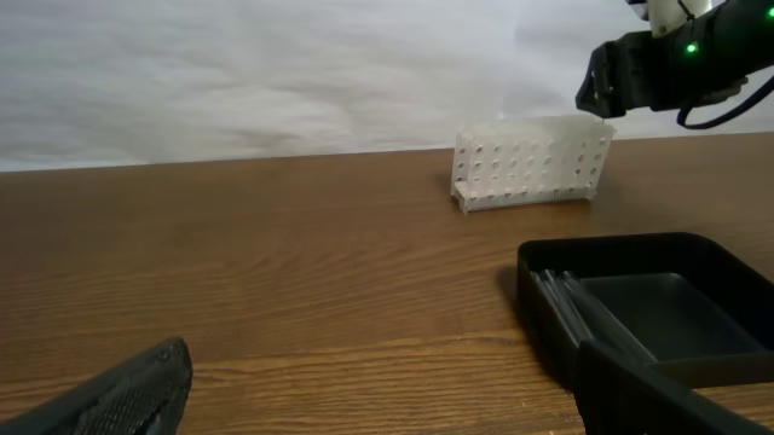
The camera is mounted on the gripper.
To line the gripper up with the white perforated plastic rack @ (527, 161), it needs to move fifteen centimetres right.
